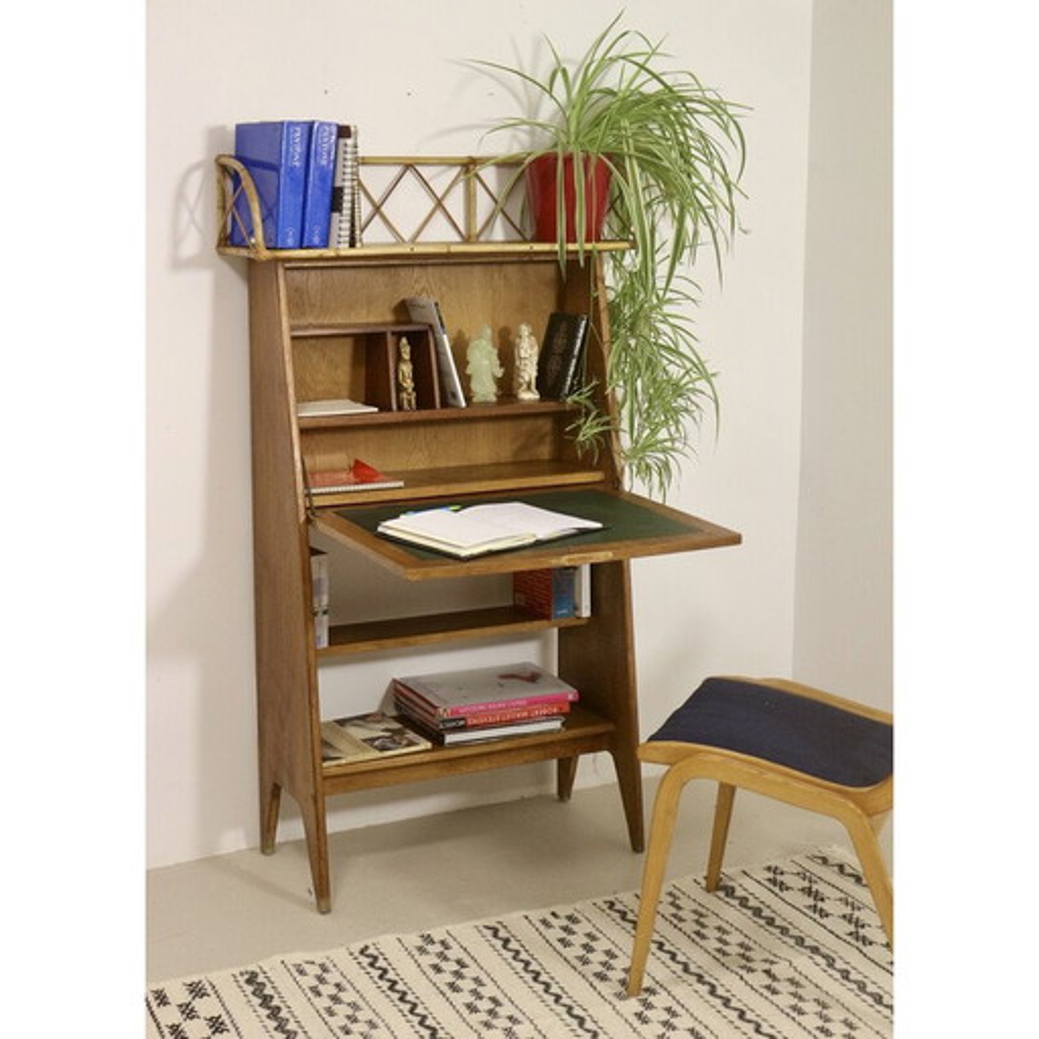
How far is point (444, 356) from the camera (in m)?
3.170
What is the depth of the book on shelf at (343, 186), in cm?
294.5
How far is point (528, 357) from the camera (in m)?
3.301
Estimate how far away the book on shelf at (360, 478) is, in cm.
310.2
